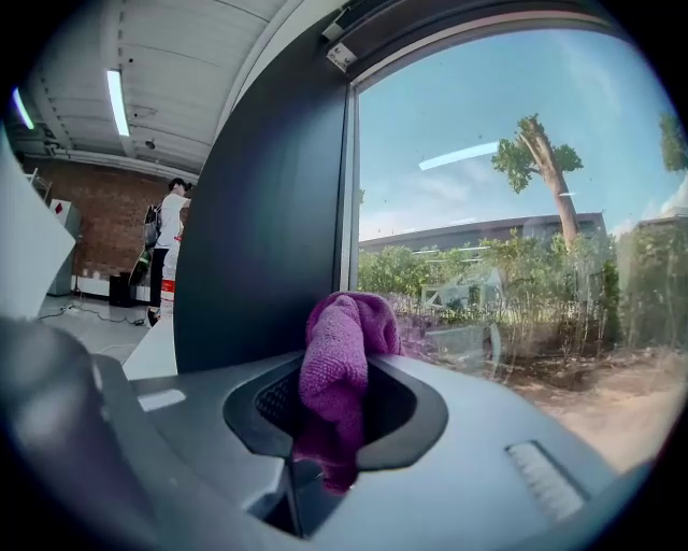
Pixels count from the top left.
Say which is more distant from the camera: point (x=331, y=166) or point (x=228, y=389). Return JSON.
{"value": "point (x=331, y=166)"}
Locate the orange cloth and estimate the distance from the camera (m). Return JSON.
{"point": null, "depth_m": null}
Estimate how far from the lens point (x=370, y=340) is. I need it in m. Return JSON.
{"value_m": 0.094}
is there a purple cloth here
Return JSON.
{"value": true}
